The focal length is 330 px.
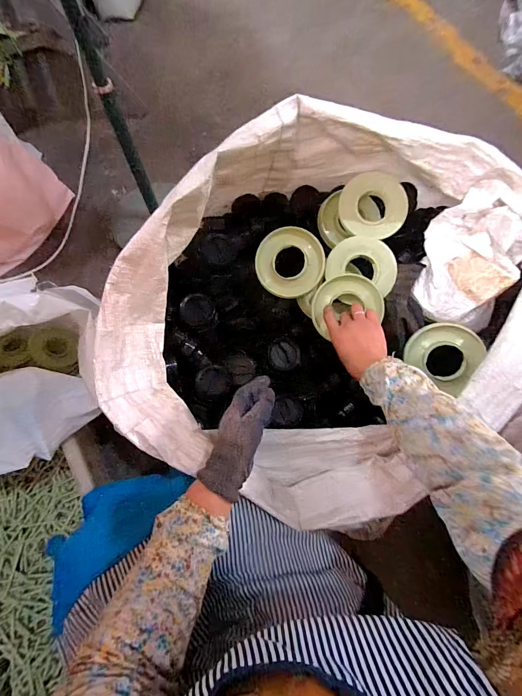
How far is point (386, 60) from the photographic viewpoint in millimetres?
1719

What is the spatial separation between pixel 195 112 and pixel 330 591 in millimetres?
1718

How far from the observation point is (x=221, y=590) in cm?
41.2

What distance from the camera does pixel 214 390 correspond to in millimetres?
661

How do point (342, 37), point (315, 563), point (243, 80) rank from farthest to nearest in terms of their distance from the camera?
point (342, 37)
point (243, 80)
point (315, 563)

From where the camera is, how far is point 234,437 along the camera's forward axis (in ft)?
1.36

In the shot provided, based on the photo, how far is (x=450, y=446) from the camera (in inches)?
14.56

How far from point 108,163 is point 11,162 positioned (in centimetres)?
37.7

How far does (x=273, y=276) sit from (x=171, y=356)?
0.818ft

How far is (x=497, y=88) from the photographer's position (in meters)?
1.68

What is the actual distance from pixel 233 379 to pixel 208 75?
1.51 meters

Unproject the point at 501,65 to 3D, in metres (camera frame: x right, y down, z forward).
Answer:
(1.262, -1.483, 1.741)

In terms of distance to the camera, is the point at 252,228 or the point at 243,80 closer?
the point at 252,228

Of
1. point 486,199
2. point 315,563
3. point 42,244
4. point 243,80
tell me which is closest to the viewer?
point 315,563

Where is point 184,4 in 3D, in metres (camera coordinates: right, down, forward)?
(-0.387, -1.727, 1.664)

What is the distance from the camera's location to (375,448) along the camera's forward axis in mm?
519

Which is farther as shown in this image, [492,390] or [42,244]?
[42,244]

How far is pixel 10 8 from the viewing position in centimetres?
104.5

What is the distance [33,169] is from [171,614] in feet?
3.94

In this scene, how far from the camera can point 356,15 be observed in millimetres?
1784

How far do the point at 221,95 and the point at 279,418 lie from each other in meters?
1.53

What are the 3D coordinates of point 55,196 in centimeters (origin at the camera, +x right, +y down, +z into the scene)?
(-69.0, -51.0, 111.3)

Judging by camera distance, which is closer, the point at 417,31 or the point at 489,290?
the point at 489,290
